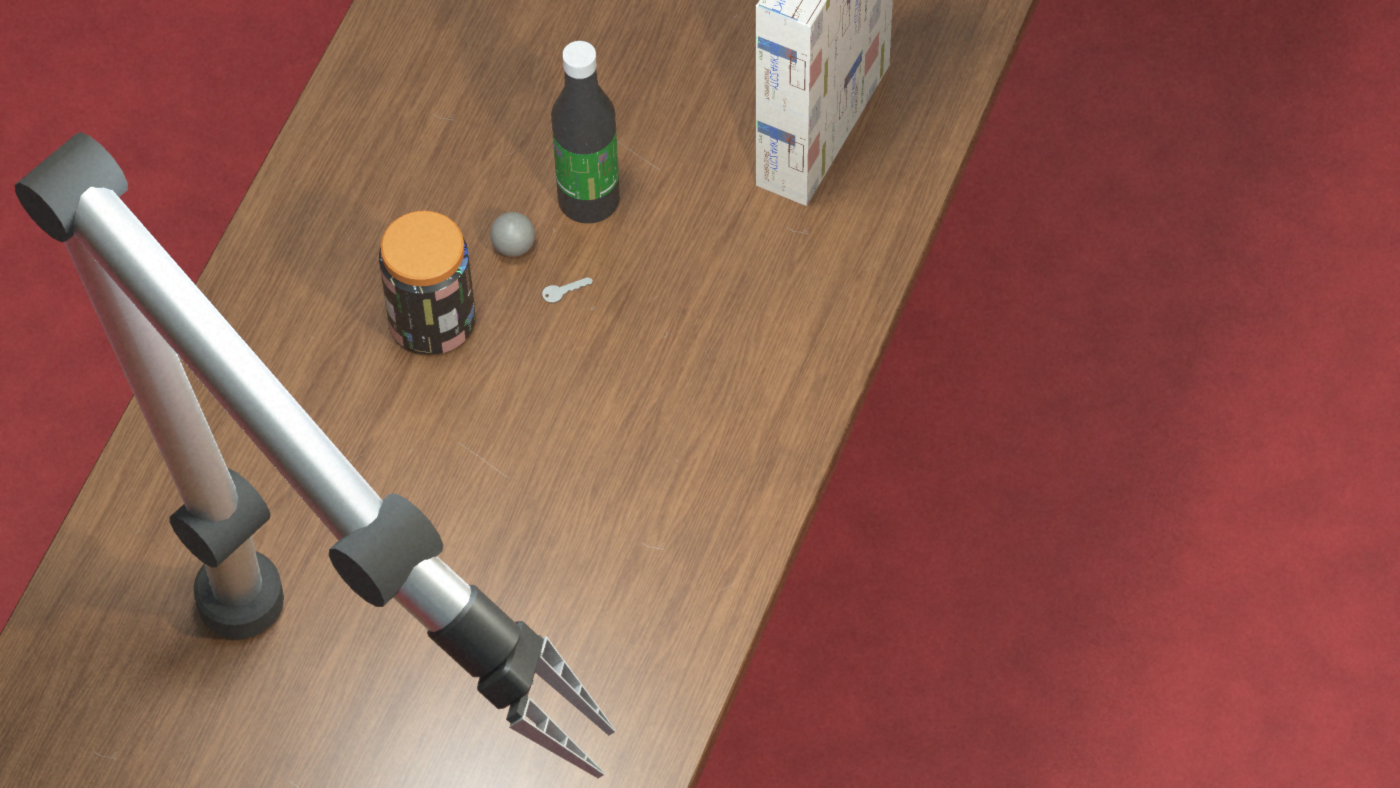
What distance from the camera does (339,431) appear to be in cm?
345.5

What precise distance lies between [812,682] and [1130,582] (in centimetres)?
38.9

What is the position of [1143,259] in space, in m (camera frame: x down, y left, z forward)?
(-0.163, -0.538, 4.508)

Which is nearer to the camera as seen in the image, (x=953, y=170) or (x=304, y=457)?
(x=304, y=457)

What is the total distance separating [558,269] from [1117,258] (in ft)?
3.797

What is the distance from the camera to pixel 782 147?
3518 millimetres

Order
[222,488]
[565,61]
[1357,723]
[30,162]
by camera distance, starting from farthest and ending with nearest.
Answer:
[30,162]
[1357,723]
[565,61]
[222,488]

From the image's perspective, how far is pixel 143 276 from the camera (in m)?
2.868

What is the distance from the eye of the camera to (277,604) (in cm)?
333.4

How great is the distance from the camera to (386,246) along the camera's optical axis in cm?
340.5

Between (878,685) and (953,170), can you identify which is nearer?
(953,170)

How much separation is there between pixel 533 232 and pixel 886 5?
1.322 feet

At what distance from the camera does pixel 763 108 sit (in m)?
3.480

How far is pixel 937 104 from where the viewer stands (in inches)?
143.40

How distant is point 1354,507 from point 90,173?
191.7 cm

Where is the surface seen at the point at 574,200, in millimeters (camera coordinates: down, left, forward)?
(-185, 120, 3544)

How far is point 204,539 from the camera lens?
3191 mm
